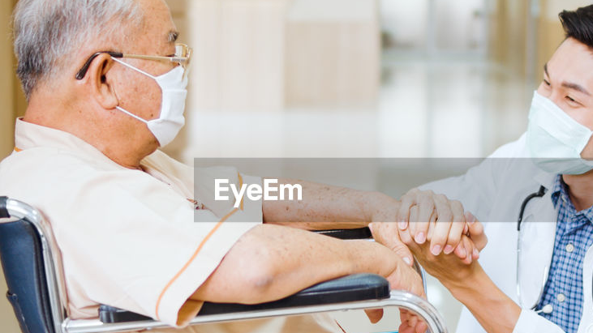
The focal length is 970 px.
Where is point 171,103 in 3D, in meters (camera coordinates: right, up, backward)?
(-0.17, 0.09, -1.34)

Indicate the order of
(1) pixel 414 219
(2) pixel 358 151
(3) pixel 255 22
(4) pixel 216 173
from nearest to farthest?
(1) pixel 414 219 → (4) pixel 216 173 → (2) pixel 358 151 → (3) pixel 255 22

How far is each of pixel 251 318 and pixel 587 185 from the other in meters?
0.76

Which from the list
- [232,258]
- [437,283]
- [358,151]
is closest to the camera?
[232,258]

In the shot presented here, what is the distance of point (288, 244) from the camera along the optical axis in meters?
1.12

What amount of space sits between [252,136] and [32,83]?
6.34m

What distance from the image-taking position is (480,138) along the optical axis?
23.9 ft

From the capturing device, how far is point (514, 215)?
168cm

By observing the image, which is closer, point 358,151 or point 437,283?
point 437,283

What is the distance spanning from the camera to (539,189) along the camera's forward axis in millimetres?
1649

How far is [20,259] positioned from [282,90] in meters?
8.41

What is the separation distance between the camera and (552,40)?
37.5 feet

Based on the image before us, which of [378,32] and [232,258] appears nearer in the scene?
[232,258]

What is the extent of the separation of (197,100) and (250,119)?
99 centimetres

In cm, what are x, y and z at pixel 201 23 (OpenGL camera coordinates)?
(-90, 136, -937)

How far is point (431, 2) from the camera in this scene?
1982 centimetres

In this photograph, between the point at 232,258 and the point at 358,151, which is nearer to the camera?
the point at 232,258

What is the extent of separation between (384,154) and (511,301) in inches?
208

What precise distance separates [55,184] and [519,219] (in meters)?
0.81

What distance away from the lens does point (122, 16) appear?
50.9 inches

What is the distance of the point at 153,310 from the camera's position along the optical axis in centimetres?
107

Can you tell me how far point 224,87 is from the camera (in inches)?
372

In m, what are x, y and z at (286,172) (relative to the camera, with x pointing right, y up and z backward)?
(-0.06, -0.04, -5.77)
